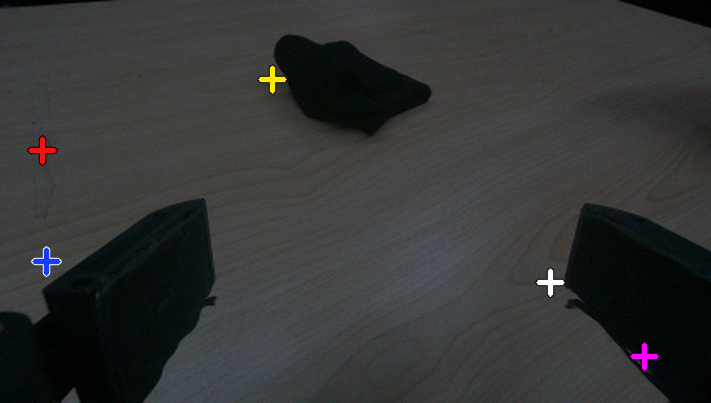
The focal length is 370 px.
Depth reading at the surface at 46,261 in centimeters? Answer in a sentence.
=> It's roughly 15.4 centimeters from the lens.
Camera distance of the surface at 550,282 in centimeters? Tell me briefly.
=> 16.2 centimeters from the camera.
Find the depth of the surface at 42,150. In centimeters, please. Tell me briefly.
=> Roughly 20.7 centimeters from the viewpoint.
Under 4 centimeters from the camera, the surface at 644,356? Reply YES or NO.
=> NO
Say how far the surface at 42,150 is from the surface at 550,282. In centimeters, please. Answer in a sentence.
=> That's roughly 27.9 centimeters.
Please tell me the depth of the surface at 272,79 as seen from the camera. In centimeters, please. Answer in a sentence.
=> The depth is 28.7 centimeters.
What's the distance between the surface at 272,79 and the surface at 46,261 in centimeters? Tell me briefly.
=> Around 19.2 centimeters.
